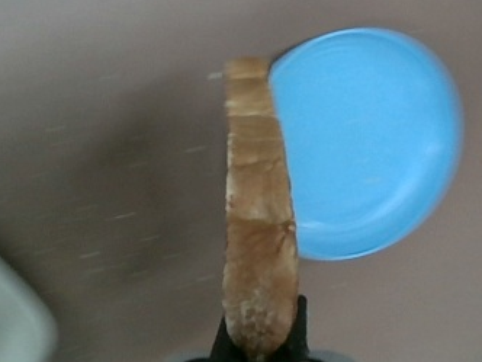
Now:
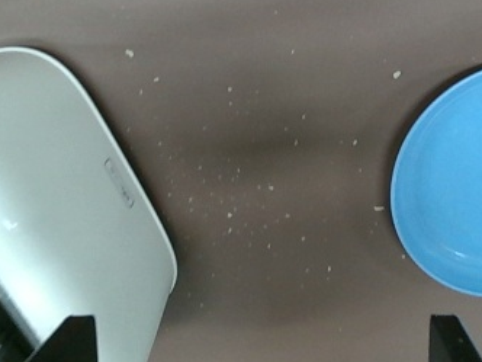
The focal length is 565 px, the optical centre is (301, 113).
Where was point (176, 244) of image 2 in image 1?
[46, 299]
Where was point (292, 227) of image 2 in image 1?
[158, 248]
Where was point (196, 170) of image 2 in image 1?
[43, 219]
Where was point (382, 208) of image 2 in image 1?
hidden
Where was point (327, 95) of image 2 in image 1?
[156, 110]
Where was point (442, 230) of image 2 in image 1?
[300, 209]
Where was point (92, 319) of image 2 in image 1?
on the gripper
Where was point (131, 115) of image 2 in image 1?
out of view
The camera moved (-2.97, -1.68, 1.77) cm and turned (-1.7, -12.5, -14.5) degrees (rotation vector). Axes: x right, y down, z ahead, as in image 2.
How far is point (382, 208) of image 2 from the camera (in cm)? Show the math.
Match in image 1: hidden, so can't triangulate
Estimated depth: about 45.7 cm
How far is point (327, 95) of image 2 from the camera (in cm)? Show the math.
Match in image 1: (156, 110)
Lens distortion: small
Without the rotation = (156, 110) rotated by (1.7, 12.5, 14.5) degrees = (288, 74)
Disparity in x = 288 - 327 = -39 px
Pixels from centre = 288 - 301 = -13 px
Depth = (focal length * move right - pixels from centre * move ahead) / disparity = (565 * (-2.97) - (-13) * 1.77) / (-39) = (-1678.05 - (-23.01)) / (-39) = -1655.04 / (-39) = 42.4 cm
